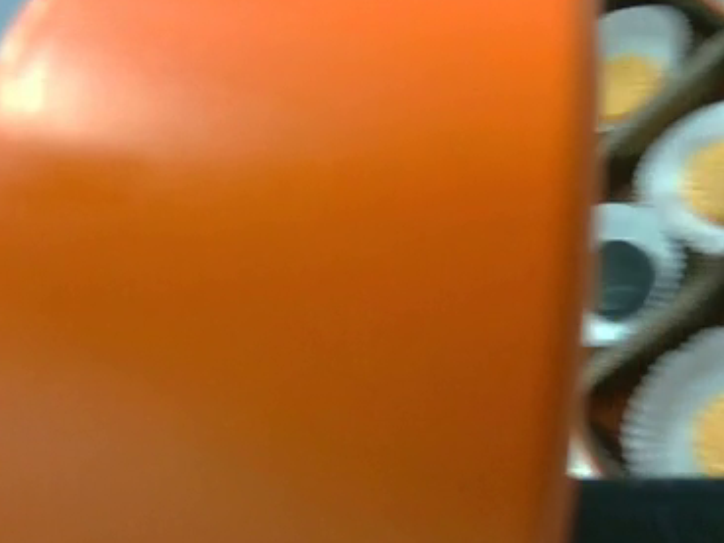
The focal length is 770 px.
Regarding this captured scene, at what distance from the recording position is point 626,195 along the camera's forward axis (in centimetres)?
44.4

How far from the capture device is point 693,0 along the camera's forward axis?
432 mm

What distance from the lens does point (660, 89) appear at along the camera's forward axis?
43.3 centimetres

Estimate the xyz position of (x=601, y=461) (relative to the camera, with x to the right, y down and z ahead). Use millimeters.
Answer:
(121, 96, 386)

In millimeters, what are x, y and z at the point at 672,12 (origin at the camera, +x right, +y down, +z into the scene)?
(190, -159, 455)

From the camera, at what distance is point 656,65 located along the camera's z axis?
0.454 meters

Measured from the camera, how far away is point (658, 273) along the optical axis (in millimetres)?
406

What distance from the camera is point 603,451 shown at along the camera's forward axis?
0.388 m

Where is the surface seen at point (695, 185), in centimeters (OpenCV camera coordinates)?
(18.4, -4.8, 41.3)

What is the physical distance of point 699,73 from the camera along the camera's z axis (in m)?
0.421

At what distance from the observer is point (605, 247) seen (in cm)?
43.0

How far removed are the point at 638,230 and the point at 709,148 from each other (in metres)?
0.060

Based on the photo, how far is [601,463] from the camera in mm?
385
